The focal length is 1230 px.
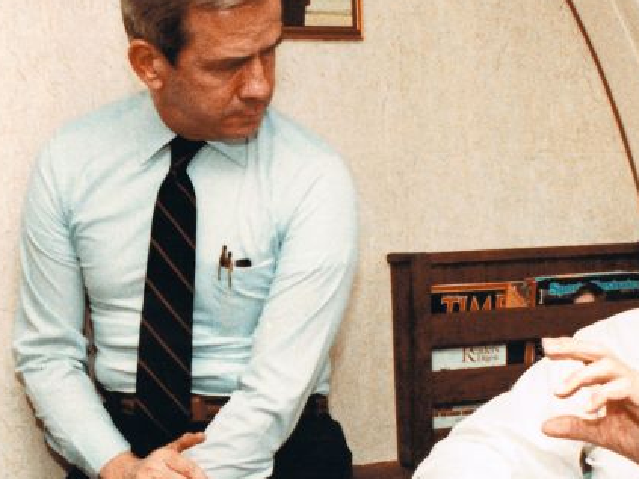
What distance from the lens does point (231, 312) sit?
2742mm

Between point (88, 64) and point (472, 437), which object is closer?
point (472, 437)

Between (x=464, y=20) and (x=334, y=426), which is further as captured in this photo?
(x=464, y=20)

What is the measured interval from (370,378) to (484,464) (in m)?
1.03

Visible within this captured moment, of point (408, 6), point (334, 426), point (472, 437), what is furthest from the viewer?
point (408, 6)

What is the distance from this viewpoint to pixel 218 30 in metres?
2.52

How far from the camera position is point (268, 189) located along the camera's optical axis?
2755mm

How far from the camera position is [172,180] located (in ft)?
8.95

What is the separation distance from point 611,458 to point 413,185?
4.15 feet

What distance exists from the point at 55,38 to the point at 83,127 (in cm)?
28

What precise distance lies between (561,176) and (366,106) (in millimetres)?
649

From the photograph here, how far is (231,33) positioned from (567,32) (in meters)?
1.41

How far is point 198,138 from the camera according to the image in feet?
9.04

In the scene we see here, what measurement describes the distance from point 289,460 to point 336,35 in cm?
114

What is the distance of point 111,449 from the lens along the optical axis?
2.59 m

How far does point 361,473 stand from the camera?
3.20 m

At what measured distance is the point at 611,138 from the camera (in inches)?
145

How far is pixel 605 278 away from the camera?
11.4 feet

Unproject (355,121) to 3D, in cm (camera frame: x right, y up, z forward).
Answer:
(9, 31, 330)

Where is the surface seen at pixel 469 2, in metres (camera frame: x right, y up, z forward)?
(0.40, 0.64, 3.46)

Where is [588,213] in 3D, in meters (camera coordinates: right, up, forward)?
(0.76, 0.07, 3.63)

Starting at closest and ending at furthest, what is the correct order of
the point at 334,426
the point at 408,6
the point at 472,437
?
the point at 472,437 → the point at 334,426 → the point at 408,6
